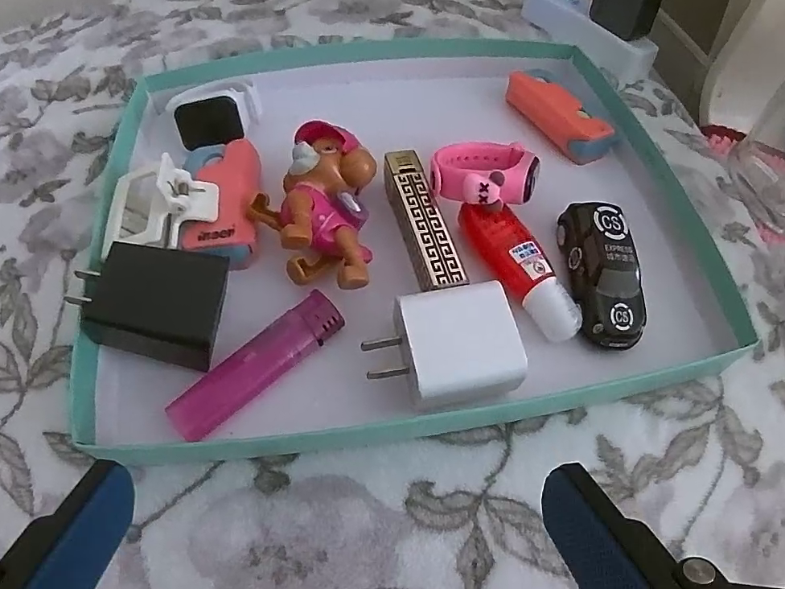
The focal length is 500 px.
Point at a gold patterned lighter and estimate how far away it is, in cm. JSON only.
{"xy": [438, 269], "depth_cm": 19.4}
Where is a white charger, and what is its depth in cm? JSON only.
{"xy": [456, 338], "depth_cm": 17.3}
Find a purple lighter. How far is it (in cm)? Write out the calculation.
Position in the image: (314, 320)
Opposite edges: (175, 429), (333, 306)
Apparent size = √((333 − 175)² + (429 − 306)²) = 200 px
True size ≈ 7.9 cm
Distance = focal length × true size / apparent size = 500 × 7.9 / 200 = 19.8 cm
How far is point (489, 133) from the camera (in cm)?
26.2
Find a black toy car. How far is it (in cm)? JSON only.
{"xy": [595, 240], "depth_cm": 19.1}
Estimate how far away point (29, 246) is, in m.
0.246
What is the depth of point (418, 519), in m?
0.170
